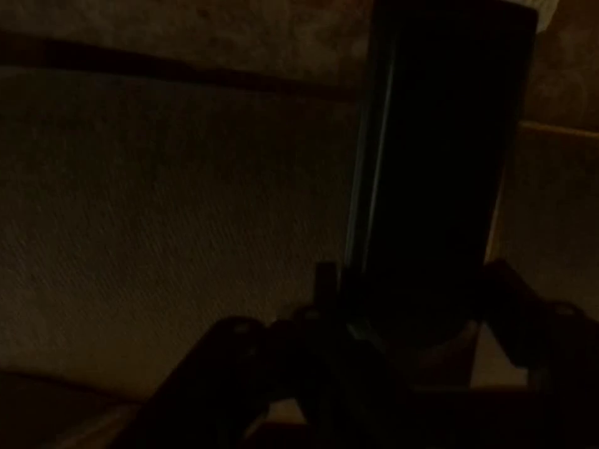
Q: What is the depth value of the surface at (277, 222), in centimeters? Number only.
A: 25.2
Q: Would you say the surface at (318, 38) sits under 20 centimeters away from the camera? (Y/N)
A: N
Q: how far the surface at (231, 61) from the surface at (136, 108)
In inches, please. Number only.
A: 4.1
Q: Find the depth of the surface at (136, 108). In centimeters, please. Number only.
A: 26.8
